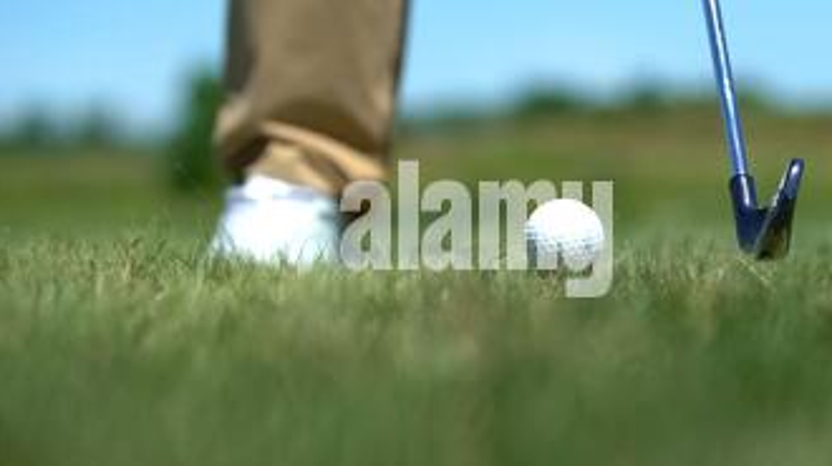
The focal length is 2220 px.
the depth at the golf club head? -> 114.8cm.
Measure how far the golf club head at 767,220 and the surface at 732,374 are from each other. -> 29.3cm.
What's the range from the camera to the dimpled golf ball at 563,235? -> 119.1cm.
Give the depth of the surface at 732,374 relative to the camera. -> 86.7cm.
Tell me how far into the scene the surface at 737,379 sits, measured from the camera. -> 86.2cm.
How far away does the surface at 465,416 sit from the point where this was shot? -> 82.6cm.
